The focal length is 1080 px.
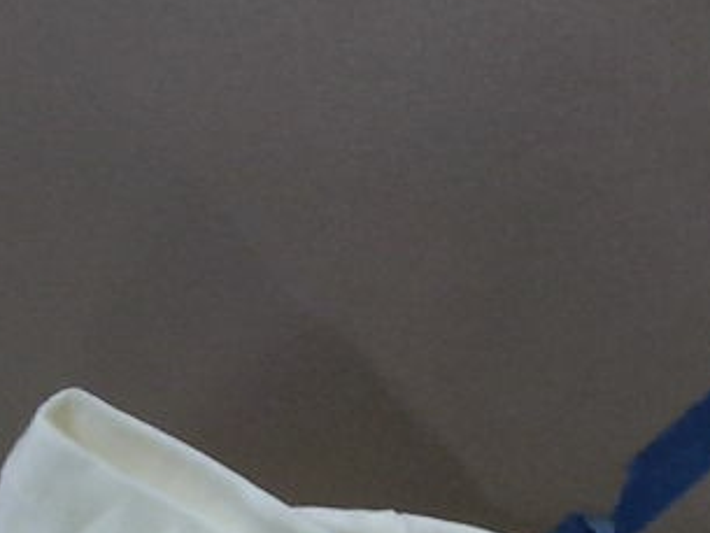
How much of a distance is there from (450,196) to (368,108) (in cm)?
2.2

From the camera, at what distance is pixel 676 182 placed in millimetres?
192

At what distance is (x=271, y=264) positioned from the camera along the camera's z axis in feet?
0.667

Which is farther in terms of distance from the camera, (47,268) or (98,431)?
(47,268)

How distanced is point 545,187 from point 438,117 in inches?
0.91

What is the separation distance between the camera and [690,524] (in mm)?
188

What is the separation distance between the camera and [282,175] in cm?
20.4

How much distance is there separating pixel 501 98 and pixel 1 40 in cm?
10.0

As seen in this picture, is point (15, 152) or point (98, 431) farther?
point (15, 152)

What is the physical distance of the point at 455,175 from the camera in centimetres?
19.9

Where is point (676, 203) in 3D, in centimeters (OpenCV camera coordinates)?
(5.5, -1.1, 19.2)

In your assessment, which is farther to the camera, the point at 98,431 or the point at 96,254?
the point at 96,254

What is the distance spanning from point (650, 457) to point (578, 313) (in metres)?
0.028

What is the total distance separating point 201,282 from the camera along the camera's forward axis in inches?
8.08

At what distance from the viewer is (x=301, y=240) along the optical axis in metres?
0.203

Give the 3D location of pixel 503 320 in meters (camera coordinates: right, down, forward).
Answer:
(0.027, 0.010, 0.196)

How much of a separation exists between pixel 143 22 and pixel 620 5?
89 mm

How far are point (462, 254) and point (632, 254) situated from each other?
29 millimetres

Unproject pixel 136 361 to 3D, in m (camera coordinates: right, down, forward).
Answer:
(-0.043, 0.019, 0.206)

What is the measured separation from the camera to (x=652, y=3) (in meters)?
0.195

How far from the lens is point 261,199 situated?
0.670 feet
